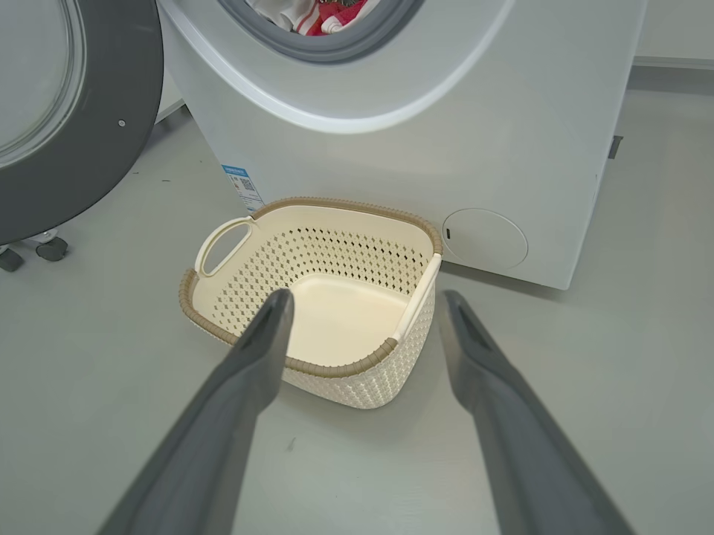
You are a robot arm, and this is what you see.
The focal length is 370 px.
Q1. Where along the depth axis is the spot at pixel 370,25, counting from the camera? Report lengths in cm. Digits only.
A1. 33.3

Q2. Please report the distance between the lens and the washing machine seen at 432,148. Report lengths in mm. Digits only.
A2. 381

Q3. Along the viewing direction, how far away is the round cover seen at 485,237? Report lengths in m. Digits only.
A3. 0.438

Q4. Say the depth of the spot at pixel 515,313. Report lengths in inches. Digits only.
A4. 18.1

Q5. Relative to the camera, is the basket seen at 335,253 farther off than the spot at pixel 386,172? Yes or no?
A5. Yes

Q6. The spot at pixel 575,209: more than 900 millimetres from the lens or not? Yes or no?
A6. No

